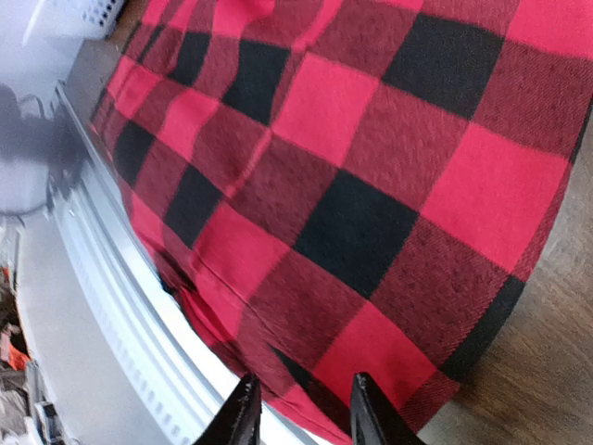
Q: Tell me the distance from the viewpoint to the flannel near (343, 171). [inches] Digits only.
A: 4.8
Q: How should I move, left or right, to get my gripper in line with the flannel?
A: right
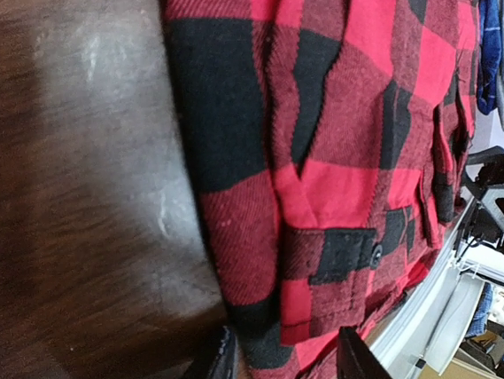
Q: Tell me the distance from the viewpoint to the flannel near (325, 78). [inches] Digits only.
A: 3.2
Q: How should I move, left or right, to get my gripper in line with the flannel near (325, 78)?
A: right
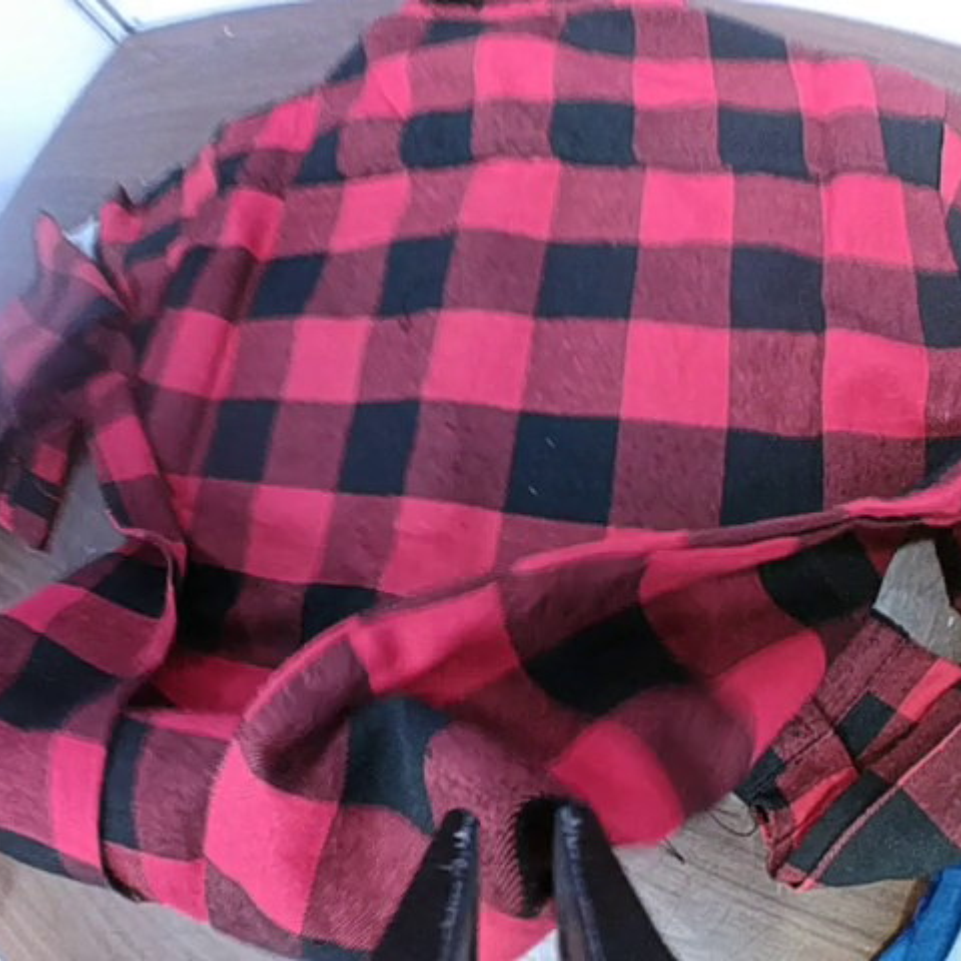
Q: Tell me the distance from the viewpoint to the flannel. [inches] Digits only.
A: 10.4
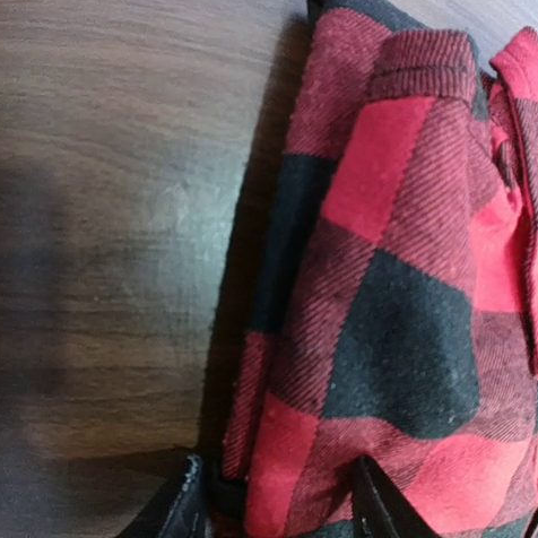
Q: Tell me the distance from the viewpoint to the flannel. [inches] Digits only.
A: 2.7
